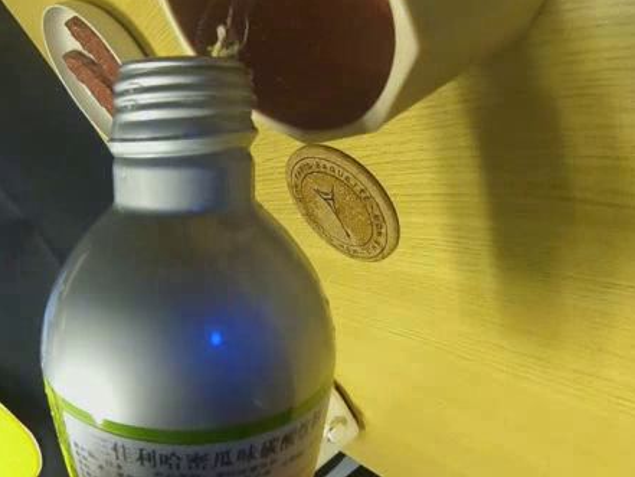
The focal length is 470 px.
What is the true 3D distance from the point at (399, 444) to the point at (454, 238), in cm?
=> Best guess: 35.7 cm.
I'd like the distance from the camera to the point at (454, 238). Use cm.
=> The depth is 28.6 cm.
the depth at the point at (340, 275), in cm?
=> Looks like 41.6 cm.
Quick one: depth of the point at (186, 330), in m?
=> The camera is 0.074 m from the point at (186, 330).
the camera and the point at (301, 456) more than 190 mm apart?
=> no
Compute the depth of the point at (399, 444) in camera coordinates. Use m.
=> Looks like 0.512 m.
